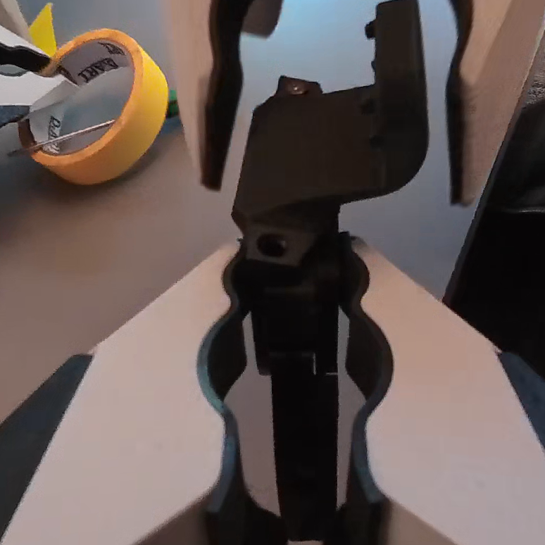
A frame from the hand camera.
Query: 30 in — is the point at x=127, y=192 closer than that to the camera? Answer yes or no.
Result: Yes
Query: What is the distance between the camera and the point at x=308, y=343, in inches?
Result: 4.7 in
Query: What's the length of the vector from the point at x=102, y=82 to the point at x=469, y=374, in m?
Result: 0.397 m
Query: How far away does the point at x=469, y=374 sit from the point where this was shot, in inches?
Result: 3.5 in
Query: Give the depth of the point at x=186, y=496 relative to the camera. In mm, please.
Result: 70 mm
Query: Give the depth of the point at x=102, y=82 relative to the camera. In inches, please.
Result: 16.6 in
